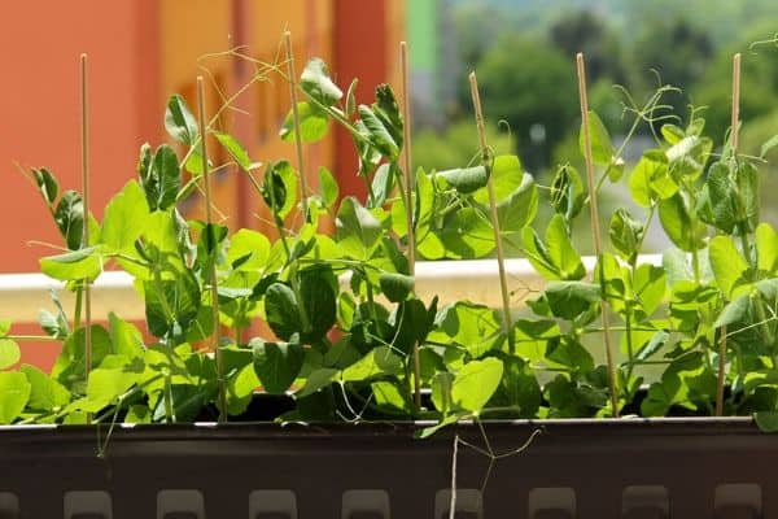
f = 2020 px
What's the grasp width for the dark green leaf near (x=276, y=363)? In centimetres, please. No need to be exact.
Close to 3 cm.
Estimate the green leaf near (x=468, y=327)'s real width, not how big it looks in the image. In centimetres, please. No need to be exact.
The green leaf near (x=468, y=327): about 3 cm.
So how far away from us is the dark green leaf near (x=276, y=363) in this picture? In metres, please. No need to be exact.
I'd estimate 1.36 m.
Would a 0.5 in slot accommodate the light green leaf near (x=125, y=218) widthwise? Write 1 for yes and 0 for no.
0
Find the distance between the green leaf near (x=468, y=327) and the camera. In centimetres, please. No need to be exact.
That's 143 cm.
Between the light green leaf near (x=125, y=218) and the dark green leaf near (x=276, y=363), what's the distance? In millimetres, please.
Looks like 142 mm.
